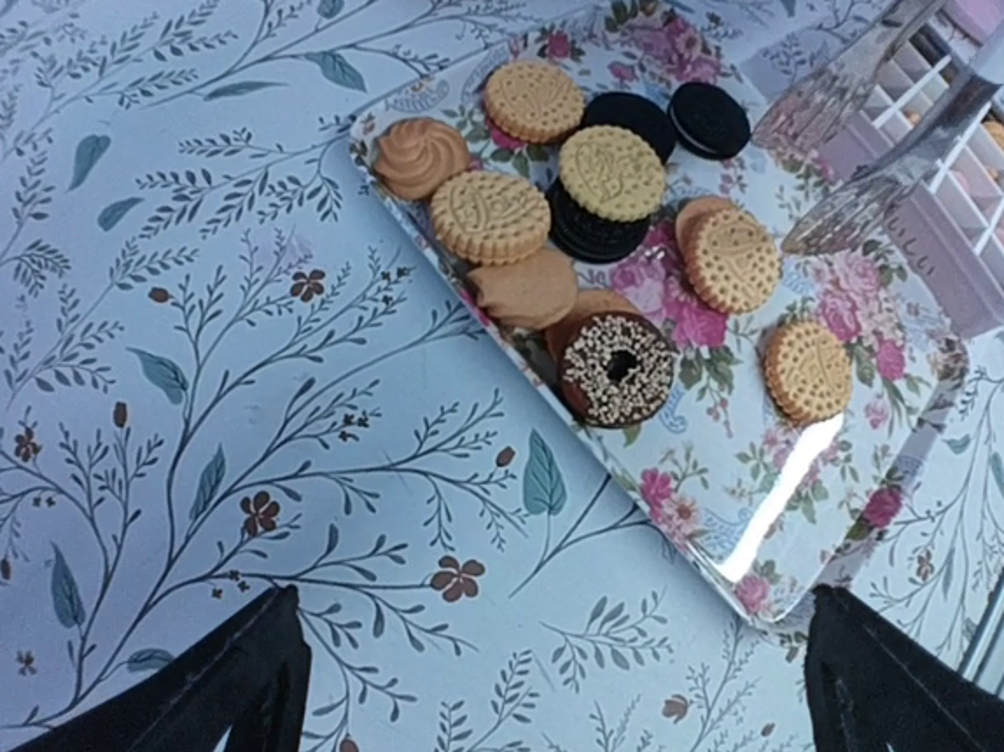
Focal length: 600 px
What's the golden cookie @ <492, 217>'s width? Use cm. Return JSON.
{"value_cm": 5}

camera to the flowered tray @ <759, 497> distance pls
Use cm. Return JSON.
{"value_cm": 24}

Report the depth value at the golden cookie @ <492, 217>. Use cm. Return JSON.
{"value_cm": 23}

